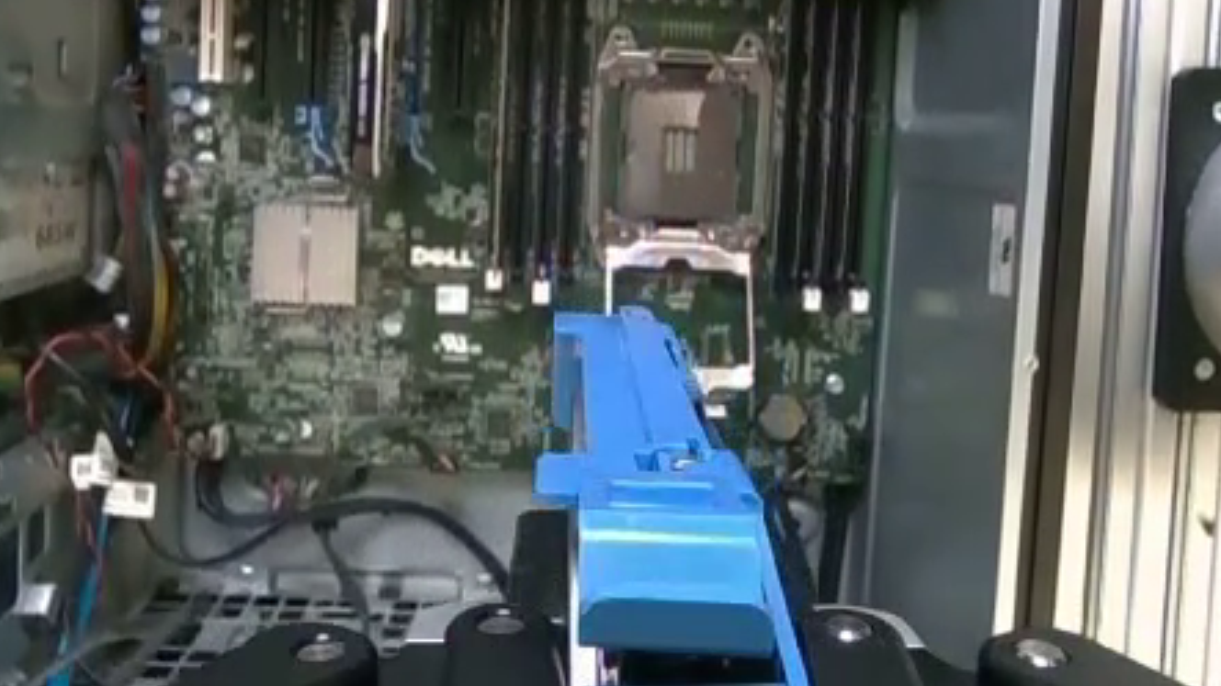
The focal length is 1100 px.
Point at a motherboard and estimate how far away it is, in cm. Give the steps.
Location: (508, 61)
Edges: (168, 103), (887, 133)
Size in pixels = √((887 - 168)² + (133 - 103)²) = 720 px
True size ≈ 31.0 cm
Depth = focal length × true size / size in pixels = 1100 × 31.0 / 720 = 47.4 cm
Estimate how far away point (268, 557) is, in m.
0.49
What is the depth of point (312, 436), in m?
0.48
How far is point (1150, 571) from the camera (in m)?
0.53
